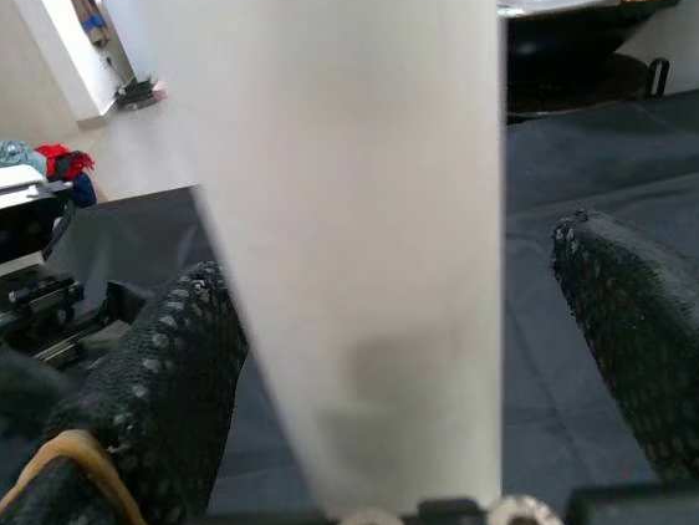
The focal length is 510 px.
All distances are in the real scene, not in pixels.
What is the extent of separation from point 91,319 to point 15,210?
0.09m

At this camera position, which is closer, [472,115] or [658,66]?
[472,115]

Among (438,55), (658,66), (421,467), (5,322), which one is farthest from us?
(658,66)

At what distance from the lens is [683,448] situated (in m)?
0.06

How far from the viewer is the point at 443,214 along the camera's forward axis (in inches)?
2.64

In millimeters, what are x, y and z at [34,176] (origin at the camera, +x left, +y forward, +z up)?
(170, 273, 47)

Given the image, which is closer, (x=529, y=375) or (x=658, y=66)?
(x=529, y=375)

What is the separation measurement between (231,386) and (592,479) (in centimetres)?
21.4

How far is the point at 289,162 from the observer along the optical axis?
6.4 centimetres

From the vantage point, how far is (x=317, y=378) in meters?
0.08

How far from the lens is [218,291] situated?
0.09 meters

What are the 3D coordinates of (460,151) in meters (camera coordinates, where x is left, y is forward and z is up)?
(-0.015, 0.066, 0.015)

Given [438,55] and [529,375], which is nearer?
[438,55]

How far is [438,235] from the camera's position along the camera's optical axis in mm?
68

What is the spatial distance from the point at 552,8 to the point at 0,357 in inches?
24.64

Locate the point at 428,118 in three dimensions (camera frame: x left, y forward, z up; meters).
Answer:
(-0.010, 0.063, 0.018)

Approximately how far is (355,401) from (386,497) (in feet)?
0.09

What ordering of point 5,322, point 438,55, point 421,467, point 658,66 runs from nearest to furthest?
point 438,55 → point 421,467 → point 5,322 → point 658,66

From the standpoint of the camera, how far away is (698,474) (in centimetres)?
6.1

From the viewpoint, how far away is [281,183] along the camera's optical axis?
65 mm

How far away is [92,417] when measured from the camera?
0.06 meters

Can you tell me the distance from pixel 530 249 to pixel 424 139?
33.7 centimetres

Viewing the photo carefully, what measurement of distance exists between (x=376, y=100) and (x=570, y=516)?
0.05 m
